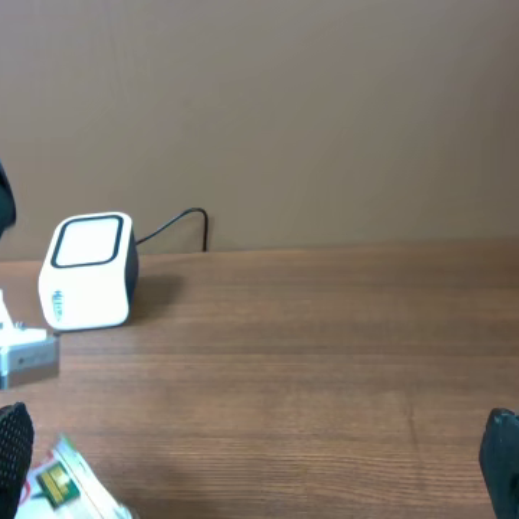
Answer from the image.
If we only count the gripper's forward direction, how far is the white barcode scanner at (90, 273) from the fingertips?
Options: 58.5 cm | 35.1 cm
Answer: 35.1 cm
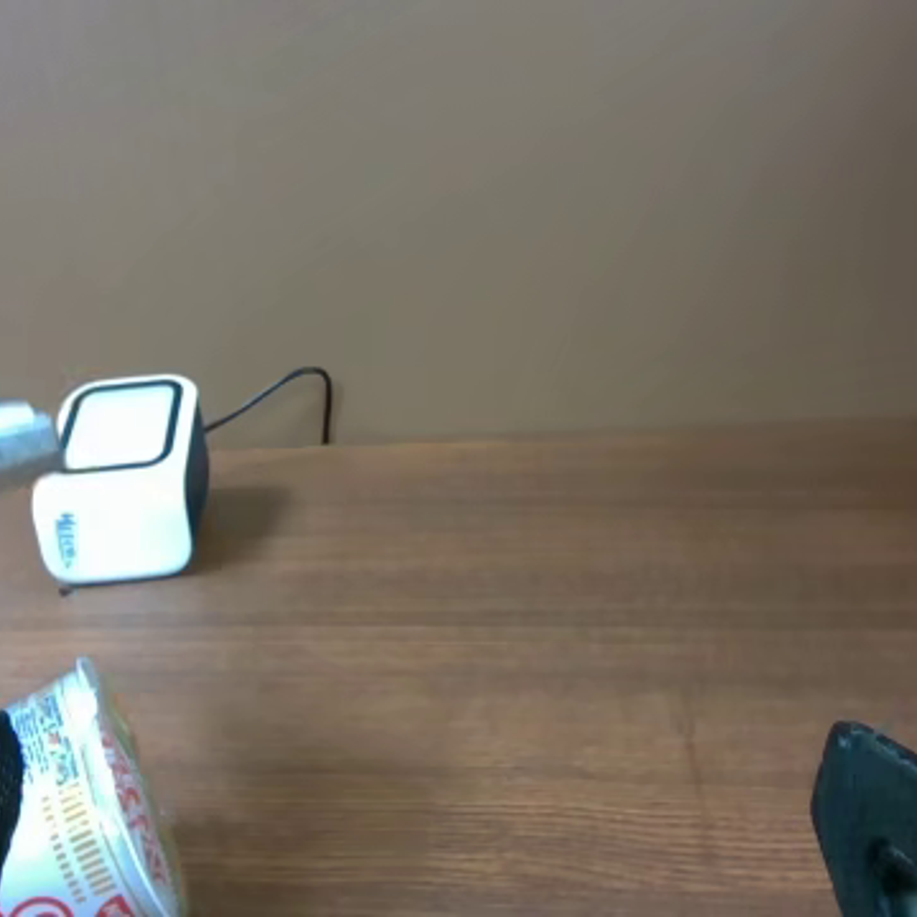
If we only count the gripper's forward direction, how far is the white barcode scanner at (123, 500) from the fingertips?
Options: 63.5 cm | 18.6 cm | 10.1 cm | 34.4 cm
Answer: 34.4 cm
